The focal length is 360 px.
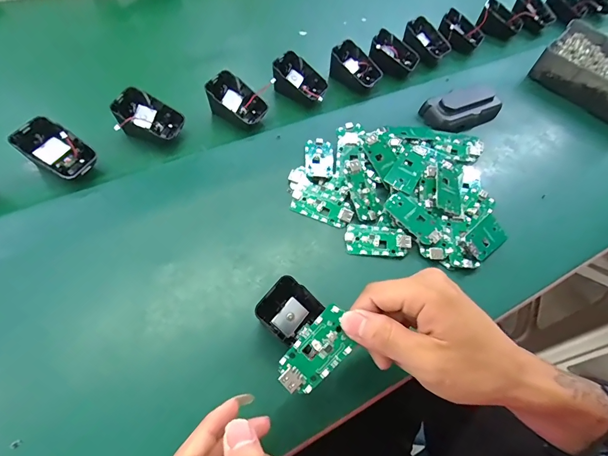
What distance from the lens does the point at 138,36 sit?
62.0cm

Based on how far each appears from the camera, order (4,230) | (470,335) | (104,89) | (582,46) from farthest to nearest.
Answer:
(104,89), (582,46), (4,230), (470,335)

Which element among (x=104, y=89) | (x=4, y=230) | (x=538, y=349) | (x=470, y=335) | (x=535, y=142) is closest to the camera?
(x=470, y=335)

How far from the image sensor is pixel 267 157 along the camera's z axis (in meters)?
0.409

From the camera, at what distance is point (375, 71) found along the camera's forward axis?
0.486 meters

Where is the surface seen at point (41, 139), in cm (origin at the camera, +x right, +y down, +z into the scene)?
(-26.2, -8.8, 36.0)

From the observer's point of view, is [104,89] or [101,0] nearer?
[101,0]

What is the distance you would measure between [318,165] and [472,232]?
0.570ft

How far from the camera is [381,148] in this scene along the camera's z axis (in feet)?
1.319

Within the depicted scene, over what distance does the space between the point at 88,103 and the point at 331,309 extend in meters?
0.651

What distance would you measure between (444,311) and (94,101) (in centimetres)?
70.8

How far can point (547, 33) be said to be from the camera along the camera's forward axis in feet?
1.999

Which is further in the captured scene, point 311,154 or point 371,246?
point 311,154

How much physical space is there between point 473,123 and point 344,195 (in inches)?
8.40

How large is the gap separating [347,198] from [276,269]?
0.107m

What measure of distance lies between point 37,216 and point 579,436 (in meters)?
0.496

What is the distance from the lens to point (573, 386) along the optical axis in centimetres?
23.5

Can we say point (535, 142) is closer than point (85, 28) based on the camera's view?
Yes

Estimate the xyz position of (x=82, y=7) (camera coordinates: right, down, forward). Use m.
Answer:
(-0.347, -0.346, 0.568)

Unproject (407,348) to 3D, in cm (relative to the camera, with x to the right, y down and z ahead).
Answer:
(6.2, 7.3, 21.8)

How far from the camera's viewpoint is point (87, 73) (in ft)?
2.073

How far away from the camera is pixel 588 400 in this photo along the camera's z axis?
23.7cm

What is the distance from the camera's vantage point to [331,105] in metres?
0.468
